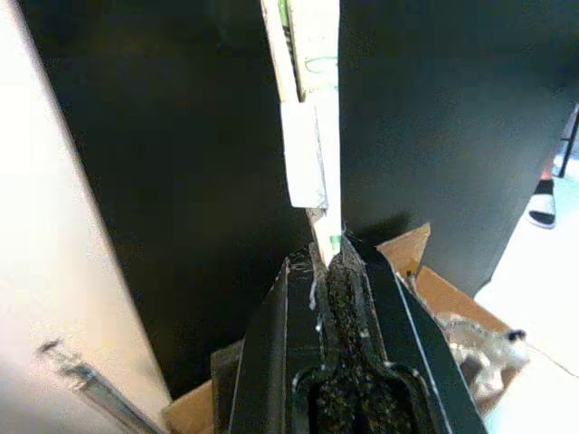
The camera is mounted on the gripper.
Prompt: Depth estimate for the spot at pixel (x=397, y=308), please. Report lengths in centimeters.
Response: Depth: 6.8 centimeters.

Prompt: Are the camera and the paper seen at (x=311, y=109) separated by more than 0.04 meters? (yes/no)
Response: yes

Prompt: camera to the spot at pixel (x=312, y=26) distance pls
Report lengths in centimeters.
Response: About 7.9 centimeters.

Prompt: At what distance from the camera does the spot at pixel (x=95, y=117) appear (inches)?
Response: About 9.3 inches from the camera.

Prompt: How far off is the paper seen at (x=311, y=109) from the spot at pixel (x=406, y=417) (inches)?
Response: Around 2.4 inches, point to point.

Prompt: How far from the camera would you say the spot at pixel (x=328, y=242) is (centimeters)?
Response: That's 8.3 centimeters.

